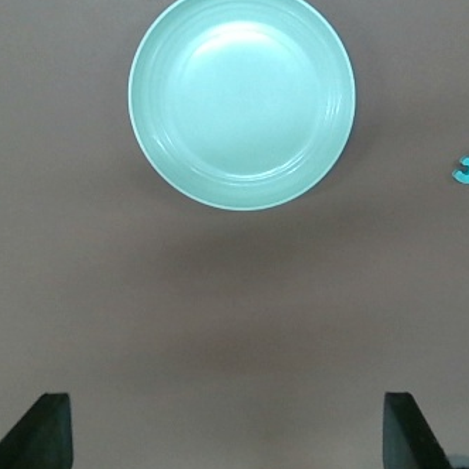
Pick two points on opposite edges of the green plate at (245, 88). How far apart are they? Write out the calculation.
Physical size ≈ 19.6 cm
Edge pixels: (129, 96), (353, 96)
Apparent size = 353 - 129 = 224 px
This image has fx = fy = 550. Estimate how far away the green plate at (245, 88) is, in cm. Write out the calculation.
Depth = focal length · physical size / apparent size = 550 · 19.6 / 224 = 48.1 cm
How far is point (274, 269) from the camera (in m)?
0.549
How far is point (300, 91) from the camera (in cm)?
49.2
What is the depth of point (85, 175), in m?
0.520
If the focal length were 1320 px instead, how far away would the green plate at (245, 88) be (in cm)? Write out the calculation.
Depth = focal length · physical size / apparent size = 1320 · 19.6 / 224 = 115.5 cm
